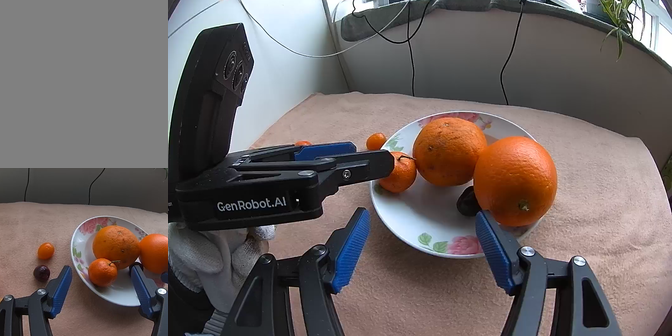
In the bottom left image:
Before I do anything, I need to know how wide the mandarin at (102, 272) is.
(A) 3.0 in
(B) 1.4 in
B
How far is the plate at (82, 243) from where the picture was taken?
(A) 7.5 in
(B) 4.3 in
A
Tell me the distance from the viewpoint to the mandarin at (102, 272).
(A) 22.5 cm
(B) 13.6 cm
B
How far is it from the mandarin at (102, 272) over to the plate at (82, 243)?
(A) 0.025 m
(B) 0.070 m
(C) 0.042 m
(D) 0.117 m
B
